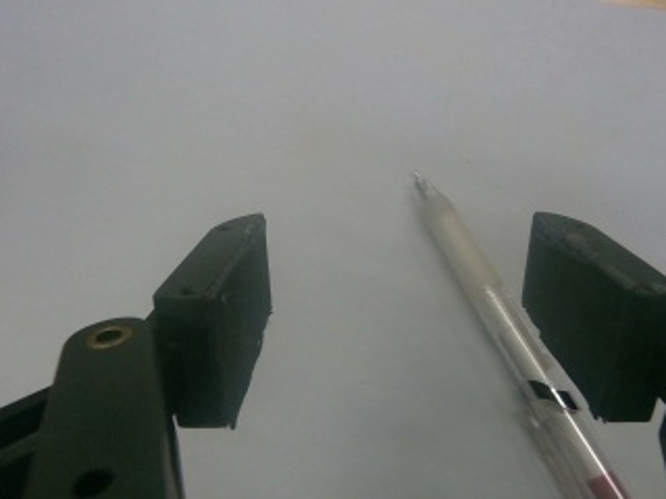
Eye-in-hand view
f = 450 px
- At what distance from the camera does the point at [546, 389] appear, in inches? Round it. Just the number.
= 5
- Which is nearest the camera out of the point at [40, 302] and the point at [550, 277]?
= point at [550, 277]
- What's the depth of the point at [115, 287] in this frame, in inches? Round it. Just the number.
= 7
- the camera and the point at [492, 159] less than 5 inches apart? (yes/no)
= No.
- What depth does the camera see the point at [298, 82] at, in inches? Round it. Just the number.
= 8
